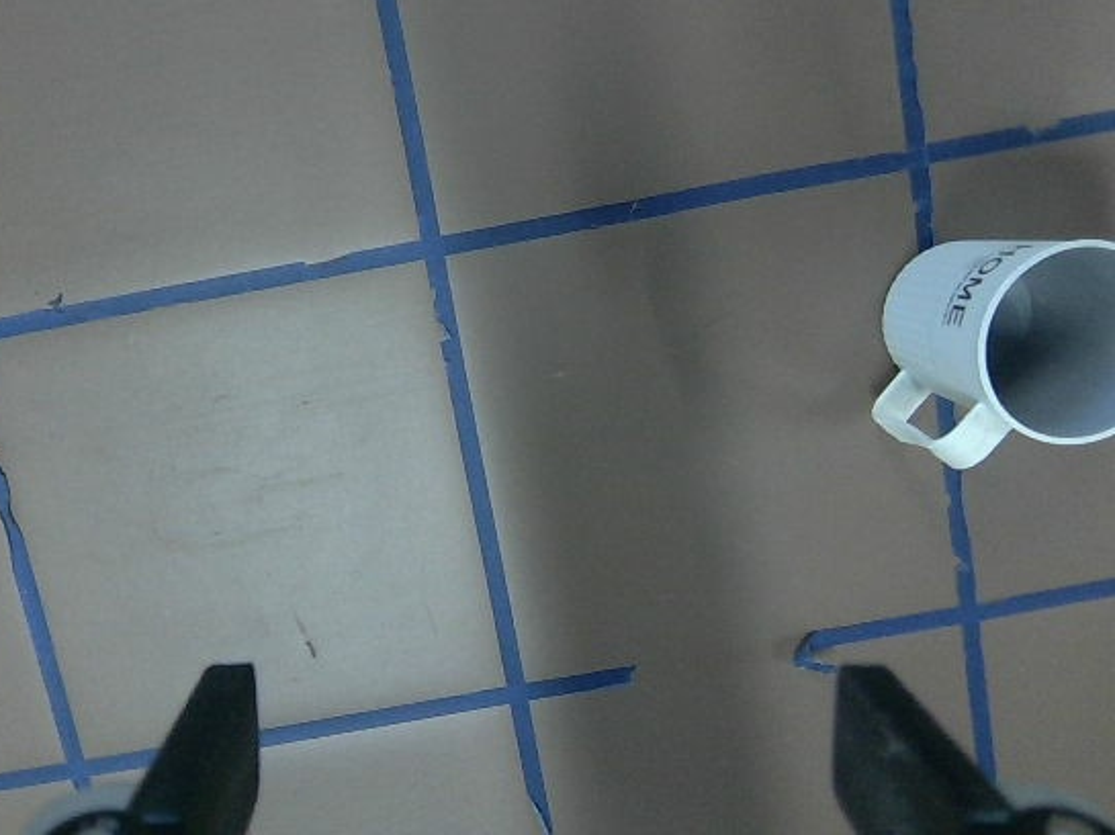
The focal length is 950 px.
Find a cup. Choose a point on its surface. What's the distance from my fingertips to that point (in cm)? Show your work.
Where the fingertips would meet: pixel (539, 688), depth ≈ 16.0 cm
Cup: pixel (976, 353), depth ≈ 37.8 cm
Forward = object depth - fingertip depth = 37.8 - 16.0 = 21.8 cm
Right of the fingertips ≈ 19.1 cm
Down from the fingertips ≈ -5.5 cm
Total distance = √(forward² + right² + down²) = √(21.8² + 19.1² + (-5.5)²) = 29.5 cm
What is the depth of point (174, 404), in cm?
47.8
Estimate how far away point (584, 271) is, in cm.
46.8
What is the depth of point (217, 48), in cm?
45.2
